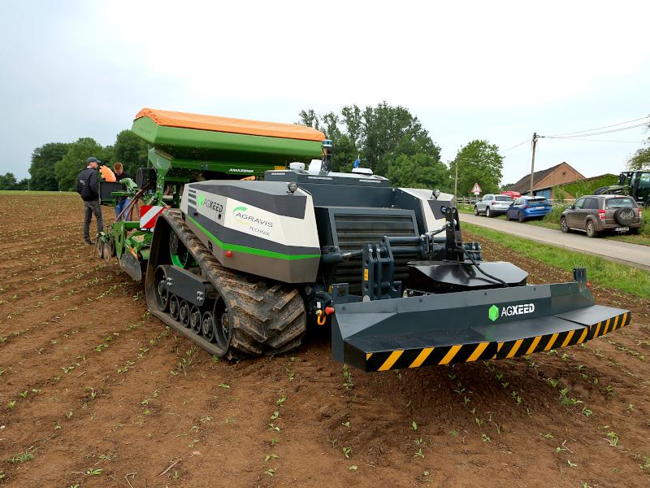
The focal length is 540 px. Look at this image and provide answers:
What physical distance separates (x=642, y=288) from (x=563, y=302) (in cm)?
633

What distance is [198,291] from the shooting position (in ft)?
17.0

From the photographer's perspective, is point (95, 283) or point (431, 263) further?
point (95, 283)

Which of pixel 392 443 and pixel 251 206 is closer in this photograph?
pixel 392 443

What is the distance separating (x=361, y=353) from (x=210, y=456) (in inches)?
43.7

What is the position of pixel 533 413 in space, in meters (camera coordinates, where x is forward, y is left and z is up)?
(3.92, -1.50, -1.22)

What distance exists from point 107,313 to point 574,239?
16101 millimetres

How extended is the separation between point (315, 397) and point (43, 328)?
137 inches

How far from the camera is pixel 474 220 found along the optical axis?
28.9 metres

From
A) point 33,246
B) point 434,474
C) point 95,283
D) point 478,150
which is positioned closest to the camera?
point 434,474

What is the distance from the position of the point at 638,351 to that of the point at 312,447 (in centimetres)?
408

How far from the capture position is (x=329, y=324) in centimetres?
570

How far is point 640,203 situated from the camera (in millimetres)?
24825

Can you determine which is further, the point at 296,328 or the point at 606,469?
the point at 296,328

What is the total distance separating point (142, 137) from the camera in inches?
291

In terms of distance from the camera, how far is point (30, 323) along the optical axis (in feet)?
20.0

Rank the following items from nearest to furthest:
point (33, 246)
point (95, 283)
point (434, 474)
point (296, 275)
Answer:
point (434, 474)
point (296, 275)
point (95, 283)
point (33, 246)

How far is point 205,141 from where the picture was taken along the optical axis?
276 inches

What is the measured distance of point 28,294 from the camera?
743 centimetres

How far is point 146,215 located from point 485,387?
5.21m

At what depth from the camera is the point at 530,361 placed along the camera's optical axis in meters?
5.05

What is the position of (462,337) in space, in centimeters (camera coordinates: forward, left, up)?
(360, -91, -62)

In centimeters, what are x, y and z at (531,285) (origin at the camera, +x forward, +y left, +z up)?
(409, -156, -31)
